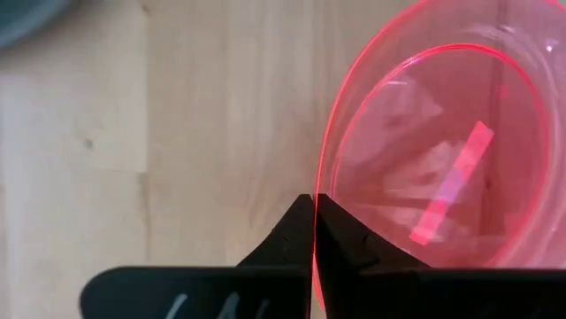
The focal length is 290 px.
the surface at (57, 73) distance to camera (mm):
164
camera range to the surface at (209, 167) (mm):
161
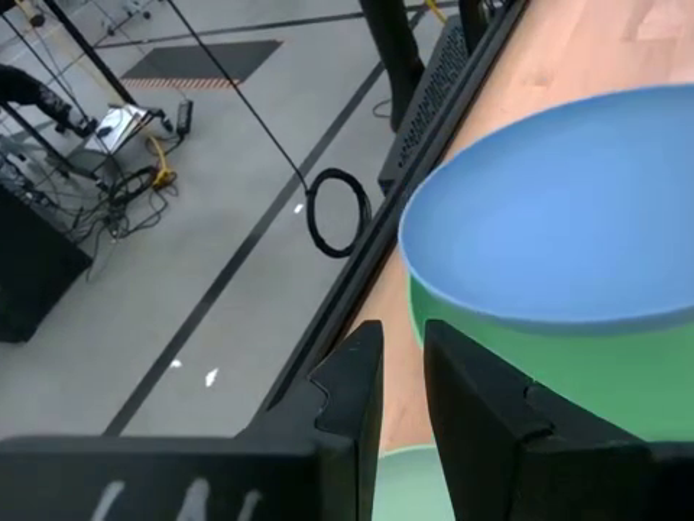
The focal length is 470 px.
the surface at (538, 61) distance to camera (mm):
454
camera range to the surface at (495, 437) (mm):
65
